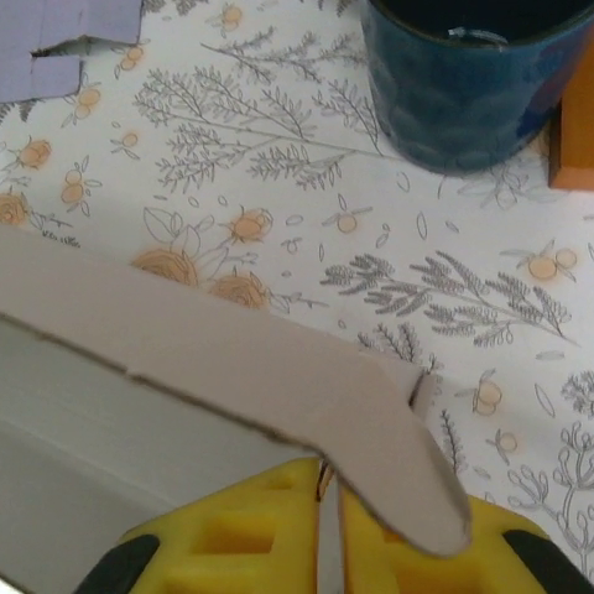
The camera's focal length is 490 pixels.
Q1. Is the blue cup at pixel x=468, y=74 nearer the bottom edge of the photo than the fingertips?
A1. no

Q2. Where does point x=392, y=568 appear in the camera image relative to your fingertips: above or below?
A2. below

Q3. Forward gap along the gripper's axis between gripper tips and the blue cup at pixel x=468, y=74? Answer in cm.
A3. approximately 10.3 cm

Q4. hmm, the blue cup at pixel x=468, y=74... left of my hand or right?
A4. right

